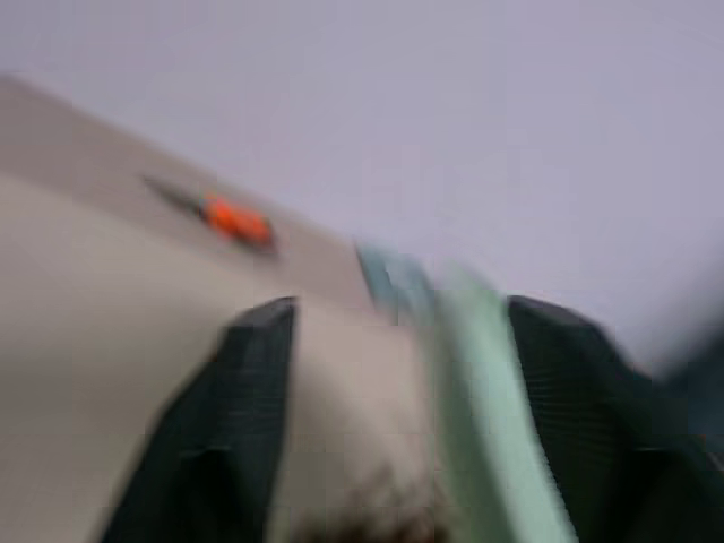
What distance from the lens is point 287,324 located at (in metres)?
0.096

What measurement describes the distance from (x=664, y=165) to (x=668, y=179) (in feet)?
0.109

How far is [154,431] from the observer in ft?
0.210

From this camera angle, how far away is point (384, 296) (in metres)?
0.722

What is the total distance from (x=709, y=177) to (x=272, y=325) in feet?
3.422

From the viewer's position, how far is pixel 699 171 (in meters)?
0.836

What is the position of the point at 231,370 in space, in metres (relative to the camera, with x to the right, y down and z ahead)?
(-0.020, 0.015, 0.068)

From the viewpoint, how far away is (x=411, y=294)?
77.8 cm

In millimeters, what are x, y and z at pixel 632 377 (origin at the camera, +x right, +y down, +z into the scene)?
(41, 16, 67)

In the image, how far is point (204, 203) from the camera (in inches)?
23.17

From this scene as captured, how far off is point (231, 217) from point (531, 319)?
0.540 meters

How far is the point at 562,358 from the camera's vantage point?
0.077 m

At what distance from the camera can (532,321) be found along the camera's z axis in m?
0.090

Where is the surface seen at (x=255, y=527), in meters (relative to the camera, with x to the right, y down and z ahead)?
(-0.016, 0.039, 0.068)

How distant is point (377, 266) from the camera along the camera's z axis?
79.2 centimetres
